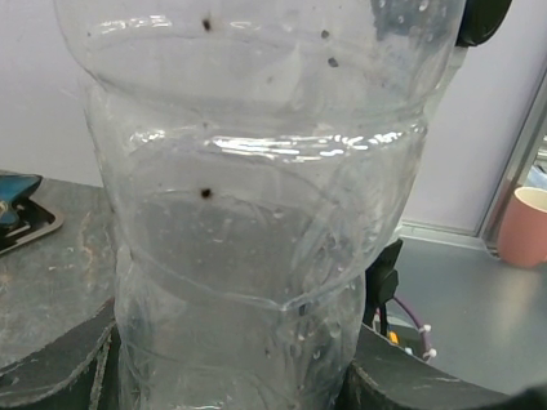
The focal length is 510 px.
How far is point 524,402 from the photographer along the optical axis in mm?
41

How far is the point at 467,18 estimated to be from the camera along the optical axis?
1.327 ft

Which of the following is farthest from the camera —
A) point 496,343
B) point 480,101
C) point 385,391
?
point 480,101

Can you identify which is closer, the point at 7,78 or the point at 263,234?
the point at 263,234

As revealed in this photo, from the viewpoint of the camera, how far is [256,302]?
81 millimetres

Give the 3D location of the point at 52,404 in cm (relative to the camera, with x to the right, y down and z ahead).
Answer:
(-2.9, 2.6, 6.2)

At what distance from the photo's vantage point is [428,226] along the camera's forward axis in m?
0.862

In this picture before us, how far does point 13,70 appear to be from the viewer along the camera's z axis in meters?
0.793

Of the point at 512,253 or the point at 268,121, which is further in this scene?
the point at 512,253

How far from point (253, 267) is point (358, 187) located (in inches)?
0.80

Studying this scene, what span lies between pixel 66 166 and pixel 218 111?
2.830 feet

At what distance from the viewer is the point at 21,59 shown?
78.5 cm

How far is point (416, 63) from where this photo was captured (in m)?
0.077

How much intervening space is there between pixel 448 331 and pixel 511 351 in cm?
7.3

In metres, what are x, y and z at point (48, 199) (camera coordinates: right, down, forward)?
(-0.356, -0.009, 0.772)

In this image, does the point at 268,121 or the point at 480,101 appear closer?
the point at 268,121

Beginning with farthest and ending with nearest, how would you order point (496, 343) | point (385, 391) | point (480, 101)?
1. point (480, 101)
2. point (496, 343)
3. point (385, 391)

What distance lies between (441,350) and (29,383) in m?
0.605

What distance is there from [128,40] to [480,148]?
2.649 feet

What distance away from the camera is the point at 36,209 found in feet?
2.402

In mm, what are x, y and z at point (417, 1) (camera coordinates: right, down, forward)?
(20, -28, 72)

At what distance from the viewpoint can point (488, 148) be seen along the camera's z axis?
0.802 metres
